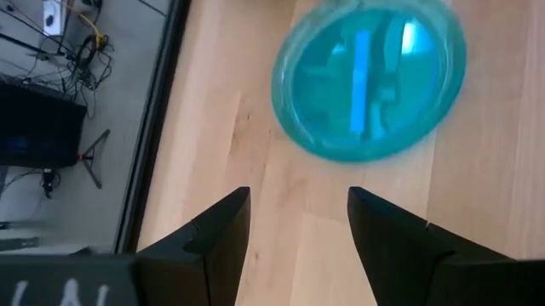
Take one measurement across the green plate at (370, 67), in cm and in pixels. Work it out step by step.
Real size ~ 15.8 cm
Opposite edges: (272, 80), (461, 80)
Size in the image = 461 - 272 = 189 px
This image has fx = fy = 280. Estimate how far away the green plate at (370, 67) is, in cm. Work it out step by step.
Depth = focal length * real size / size in the image = 280 * 15.8 / 189 = 23.4 cm
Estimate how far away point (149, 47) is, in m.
1.952
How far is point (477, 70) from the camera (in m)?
0.199
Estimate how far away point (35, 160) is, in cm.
195.0
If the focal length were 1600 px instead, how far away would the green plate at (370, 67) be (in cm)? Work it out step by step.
Depth = focal length * real size / size in the image = 1600 * 15.8 / 189 = 133.8 cm
